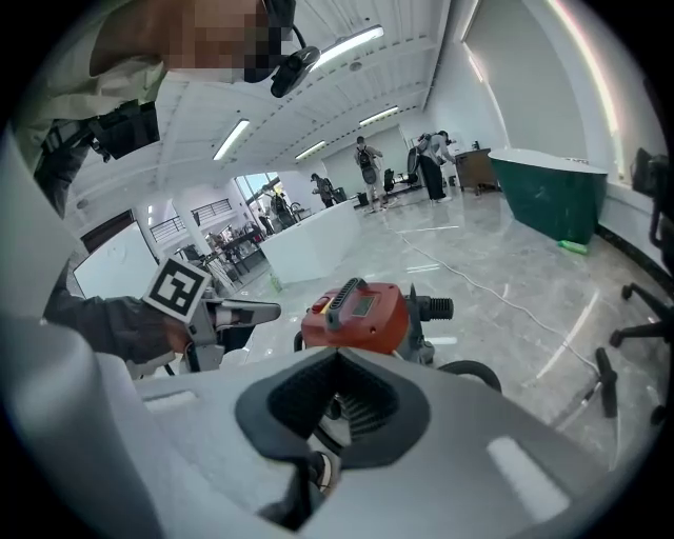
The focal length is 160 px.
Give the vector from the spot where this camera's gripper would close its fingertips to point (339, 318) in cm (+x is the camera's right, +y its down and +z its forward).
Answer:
(0.9, 4.4, 19.0)

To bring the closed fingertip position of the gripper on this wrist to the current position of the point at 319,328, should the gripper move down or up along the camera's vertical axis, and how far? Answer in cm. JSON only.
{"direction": "down", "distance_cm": 8.6}

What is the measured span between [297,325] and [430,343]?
862 millimetres

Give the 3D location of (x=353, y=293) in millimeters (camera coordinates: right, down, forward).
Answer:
(33, 55, 345)

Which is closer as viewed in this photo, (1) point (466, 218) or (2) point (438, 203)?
(1) point (466, 218)

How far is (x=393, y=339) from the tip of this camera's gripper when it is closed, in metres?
0.20

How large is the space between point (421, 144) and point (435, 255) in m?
2.21

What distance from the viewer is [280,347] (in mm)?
929

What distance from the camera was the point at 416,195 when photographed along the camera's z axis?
13.187 feet

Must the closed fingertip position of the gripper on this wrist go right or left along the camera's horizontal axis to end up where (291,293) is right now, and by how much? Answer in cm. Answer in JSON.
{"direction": "left", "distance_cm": 48.4}

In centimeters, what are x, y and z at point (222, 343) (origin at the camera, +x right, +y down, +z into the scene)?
(-18.0, 11.8, 20.0)

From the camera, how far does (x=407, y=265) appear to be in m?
1.18

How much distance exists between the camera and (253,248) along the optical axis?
3969 millimetres

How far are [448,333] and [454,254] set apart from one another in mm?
724

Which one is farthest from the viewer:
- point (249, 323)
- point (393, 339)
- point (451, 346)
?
point (451, 346)

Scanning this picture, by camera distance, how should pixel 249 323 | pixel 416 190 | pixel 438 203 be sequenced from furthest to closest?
pixel 416 190 > pixel 438 203 > pixel 249 323

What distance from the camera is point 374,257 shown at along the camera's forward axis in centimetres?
154.9

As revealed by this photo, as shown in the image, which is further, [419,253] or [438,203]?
[438,203]

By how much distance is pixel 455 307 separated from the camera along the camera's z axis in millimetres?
665

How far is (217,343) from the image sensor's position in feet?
0.61

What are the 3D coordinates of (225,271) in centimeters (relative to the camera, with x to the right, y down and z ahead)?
(-270.6, 6.8, 333.2)

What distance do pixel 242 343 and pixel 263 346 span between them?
3.122ft

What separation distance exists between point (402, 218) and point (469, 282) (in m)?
1.90

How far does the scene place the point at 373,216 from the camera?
342.5cm

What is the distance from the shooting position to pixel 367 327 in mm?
267

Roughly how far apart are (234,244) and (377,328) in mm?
3944

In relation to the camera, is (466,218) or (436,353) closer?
(436,353)
